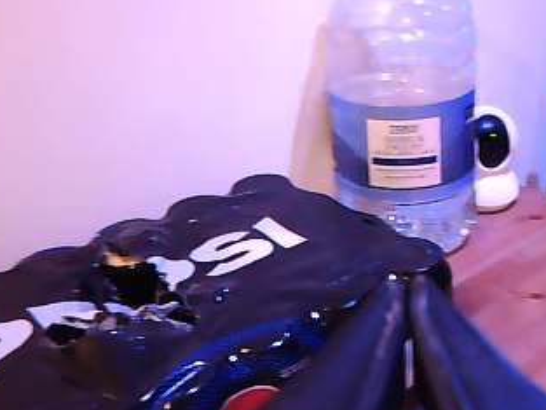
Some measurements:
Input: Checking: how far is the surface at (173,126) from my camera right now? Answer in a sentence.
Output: In camera coordinates, the surface at (173,126) has a depth of 28.9 in.
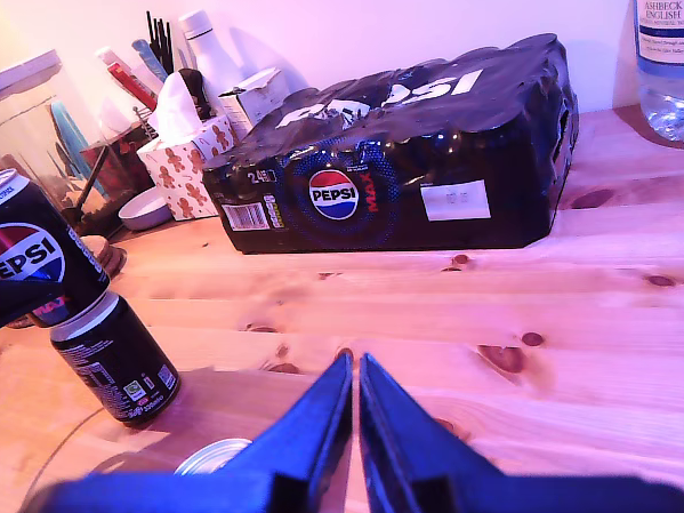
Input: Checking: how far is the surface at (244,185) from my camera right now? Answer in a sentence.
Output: In camera coordinates, the surface at (244,185) has a depth of 23.5 in.
